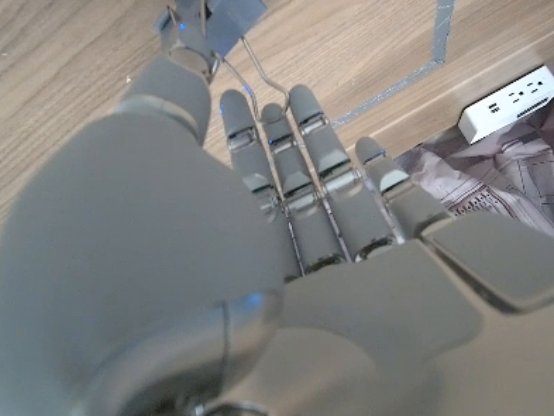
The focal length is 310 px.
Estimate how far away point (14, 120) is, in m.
0.211
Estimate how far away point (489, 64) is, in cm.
43.4
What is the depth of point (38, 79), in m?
0.193
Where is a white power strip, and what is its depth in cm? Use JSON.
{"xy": [529, 93], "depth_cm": 51.9}
